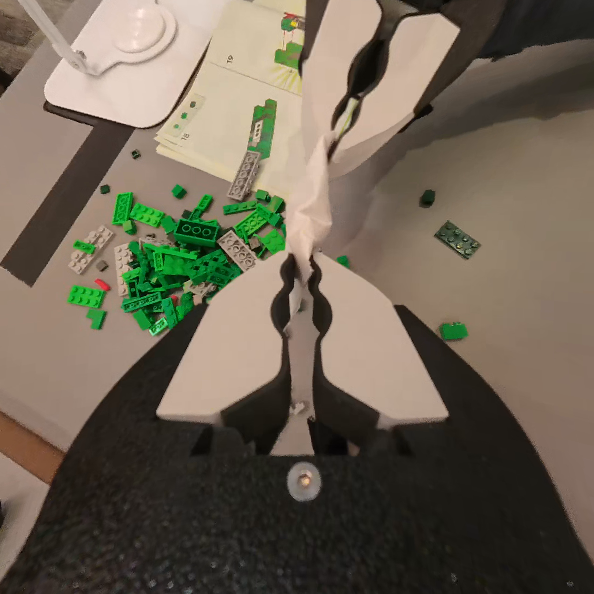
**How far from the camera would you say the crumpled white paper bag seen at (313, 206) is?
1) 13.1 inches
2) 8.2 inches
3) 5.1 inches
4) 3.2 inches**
3)

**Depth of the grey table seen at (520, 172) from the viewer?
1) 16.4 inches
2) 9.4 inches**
2)

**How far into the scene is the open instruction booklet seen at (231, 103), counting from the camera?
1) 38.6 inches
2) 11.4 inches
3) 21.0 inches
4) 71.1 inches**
2)

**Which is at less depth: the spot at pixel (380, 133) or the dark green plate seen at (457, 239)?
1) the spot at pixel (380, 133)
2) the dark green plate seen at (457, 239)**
1)

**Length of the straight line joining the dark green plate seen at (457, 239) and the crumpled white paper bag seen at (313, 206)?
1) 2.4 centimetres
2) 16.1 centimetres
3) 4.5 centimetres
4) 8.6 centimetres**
2)

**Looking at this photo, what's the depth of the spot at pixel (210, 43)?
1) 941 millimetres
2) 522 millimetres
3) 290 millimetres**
3)

